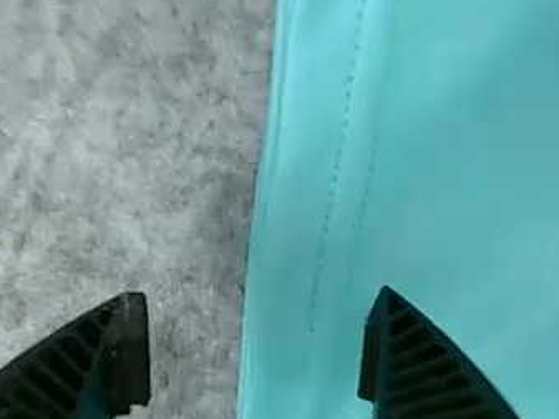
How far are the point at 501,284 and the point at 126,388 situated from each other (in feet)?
0.25

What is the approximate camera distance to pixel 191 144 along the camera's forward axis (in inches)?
5.72

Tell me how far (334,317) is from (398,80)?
0.05 meters

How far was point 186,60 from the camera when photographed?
0.459 feet

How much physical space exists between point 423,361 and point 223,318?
2.19 inches

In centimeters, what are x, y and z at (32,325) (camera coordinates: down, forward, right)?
(2.4, 15.4, -5.2)

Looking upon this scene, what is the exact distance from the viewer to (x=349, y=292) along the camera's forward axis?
15.3cm

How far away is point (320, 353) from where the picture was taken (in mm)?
157

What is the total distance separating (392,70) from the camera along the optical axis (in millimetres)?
141

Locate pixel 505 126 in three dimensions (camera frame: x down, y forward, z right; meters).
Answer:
(-0.015, 0.148, 0.041)

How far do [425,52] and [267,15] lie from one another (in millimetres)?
29

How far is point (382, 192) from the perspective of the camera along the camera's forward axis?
149 mm

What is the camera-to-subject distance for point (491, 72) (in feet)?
0.47

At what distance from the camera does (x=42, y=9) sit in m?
0.13

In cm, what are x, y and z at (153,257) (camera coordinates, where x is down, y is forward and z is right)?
(1.0, 15.2, -2.5)

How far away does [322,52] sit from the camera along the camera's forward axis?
0.455 ft

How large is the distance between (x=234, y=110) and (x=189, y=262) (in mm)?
33

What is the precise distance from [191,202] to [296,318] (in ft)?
0.10
